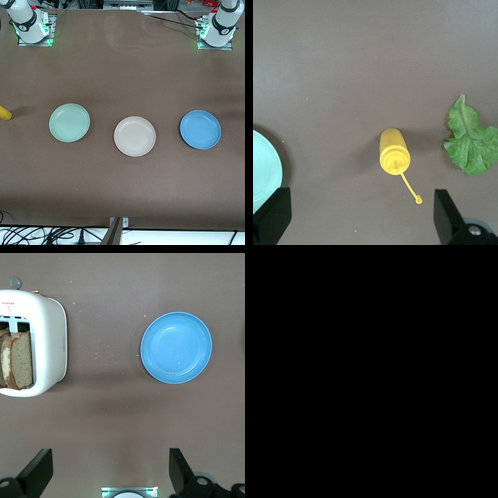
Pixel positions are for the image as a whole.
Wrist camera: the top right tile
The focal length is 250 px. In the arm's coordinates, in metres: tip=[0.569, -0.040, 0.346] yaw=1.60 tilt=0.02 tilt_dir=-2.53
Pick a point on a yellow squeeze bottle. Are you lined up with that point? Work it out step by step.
Yellow squeeze bottle: pixel (394, 151)
Spot straight below the gripper: (375, 117)
Error right in the picture ≈ 0.031 m
Error up in the picture ≈ -0.031 m
Picture right, in the arm's axes = (cos(yaw), sin(yaw)) = (cos(1.60), sin(1.60)) = (-0.029, 1.000)
Picture up, in the arm's axes = (-sin(yaw), cos(yaw)) = (-1.000, -0.029)
Move = error right × picture right + error up × picture up = 0.031 × (-0.029, 1.000) + (-0.031) × (-1.000, -0.029) = (0.030, 0.032) m
Goal = tip + move = (0.569, -0.040) + (0.030, 0.032) = (0.599, -0.008) m
Distance to move = √(0.030² + 0.032²) = 0.044 m
Lined up (within 0.02 m)? 0.044 ≥ 0.02, so no
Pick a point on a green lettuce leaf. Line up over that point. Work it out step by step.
Green lettuce leaf: pixel (471, 140)
Spot straight below the gripper: (375, 117)
Error right in the picture ≈ 0.200 m
Error up in the picture ≈ -0.051 m
Picture right, in the arm's axes = (cos(yaw), sin(yaw)) = (cos(1.60), sin(1.60)) = (-0.029, 1.000)
Picture up, in the arm's axes = (-sin(yaw), cos(yaw)) = (-1.000, -0.029)
Move = error right × picture right + error up × picture up = 0.200 × (-0.029, 1.000) + (-0.051) × (-1.000, -0.029) = (0.045, 0.201) m
Goal = tip + move = (0.569, -0.040) + (0.045, 0.201) = (0.614, 0.161) m
Distance to move = √(0.045² + 0.201²) = 0.206 m
Lined up to begin with (within 0.02 m)? 0.206 ≥ 0.02, so no
